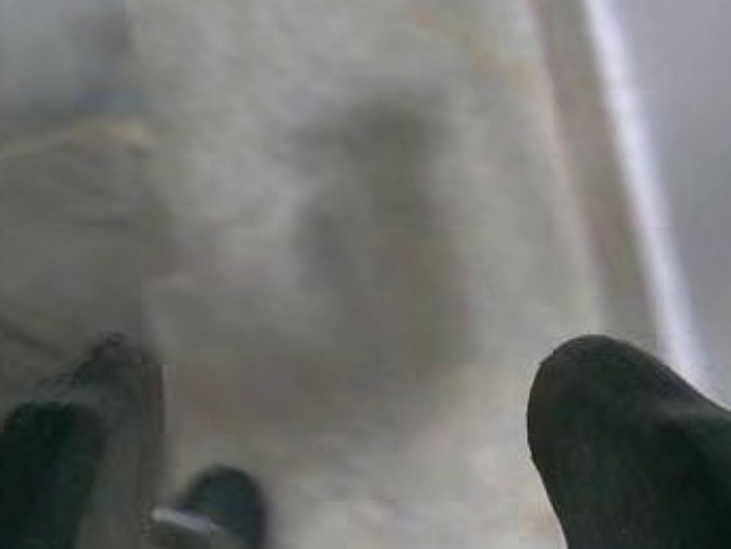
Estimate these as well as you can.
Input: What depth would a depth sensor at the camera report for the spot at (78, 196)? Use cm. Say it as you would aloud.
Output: sixty-three centimetres
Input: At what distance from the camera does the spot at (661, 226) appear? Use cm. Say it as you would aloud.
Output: fifty-eight centimetres
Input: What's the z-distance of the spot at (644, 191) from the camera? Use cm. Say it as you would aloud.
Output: fifty-eight centimetres
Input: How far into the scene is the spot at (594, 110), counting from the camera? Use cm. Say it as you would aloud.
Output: sixty-two centimetres
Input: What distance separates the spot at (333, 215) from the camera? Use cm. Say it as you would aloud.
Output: sixty-five centimetres
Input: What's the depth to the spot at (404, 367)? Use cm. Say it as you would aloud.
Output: sixty-five centimetres
